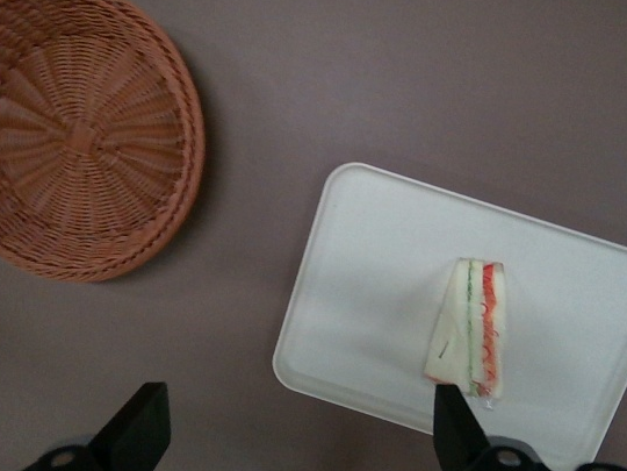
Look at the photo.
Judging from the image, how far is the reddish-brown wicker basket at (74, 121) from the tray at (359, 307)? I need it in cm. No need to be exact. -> 37 centimeters.
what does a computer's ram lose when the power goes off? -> the data stored in it
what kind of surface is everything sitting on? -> it's all on a plain, smooth grey-brown surface.
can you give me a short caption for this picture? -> a wrapped sandwich wedge on a white tray with a round woven basket nearby.
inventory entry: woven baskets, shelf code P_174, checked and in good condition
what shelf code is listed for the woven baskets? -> the shelf code listed is P_174.
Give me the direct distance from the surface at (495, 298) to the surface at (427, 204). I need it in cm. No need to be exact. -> 13 centimeters.
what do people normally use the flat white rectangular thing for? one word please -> serving
